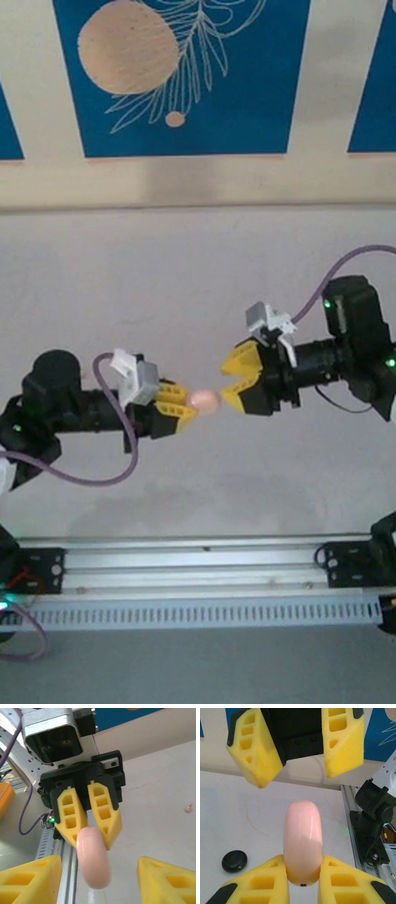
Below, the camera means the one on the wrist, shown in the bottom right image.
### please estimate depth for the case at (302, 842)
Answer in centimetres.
Approximately 7.3 centimetres

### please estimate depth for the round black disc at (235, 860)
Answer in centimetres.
Approximately 32.1 centimetres

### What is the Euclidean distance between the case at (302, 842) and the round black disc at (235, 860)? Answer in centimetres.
Approximately 29.8 centimetres

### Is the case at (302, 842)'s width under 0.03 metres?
Yes

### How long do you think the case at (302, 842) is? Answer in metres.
Approximately 0.043 metres

